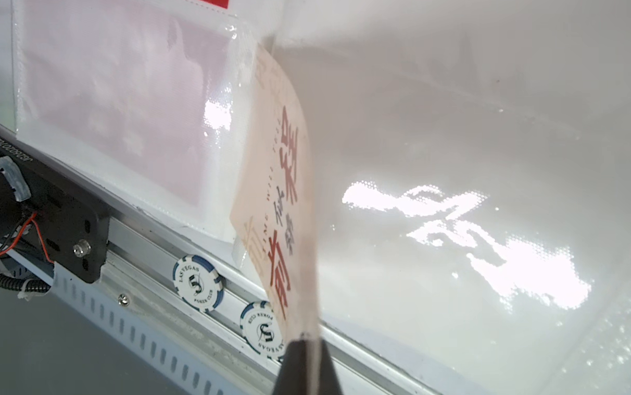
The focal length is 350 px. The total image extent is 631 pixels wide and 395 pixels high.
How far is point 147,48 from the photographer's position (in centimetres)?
17.7

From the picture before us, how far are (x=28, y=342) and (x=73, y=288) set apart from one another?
121mm

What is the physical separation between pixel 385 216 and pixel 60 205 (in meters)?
0.232

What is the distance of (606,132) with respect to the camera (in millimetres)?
131

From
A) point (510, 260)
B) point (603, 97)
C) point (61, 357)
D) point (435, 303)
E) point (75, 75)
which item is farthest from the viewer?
point (61, 357)

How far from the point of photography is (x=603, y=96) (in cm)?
12.7

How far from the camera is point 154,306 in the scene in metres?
0.262

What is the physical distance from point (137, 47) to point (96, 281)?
0.186 m

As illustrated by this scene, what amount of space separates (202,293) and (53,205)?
0.422ft

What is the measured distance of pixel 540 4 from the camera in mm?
122

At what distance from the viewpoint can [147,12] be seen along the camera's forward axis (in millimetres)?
169

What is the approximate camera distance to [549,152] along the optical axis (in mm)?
140

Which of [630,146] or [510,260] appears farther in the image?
[510,260]

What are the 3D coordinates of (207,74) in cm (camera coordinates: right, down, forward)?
(-5.5, -5.8, 17.0)

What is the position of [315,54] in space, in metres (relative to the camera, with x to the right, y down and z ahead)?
(0.000, -0.060, 0.151)

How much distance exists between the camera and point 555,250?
152 mm

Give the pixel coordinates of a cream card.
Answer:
(280,187)

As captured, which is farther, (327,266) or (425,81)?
(327,266)
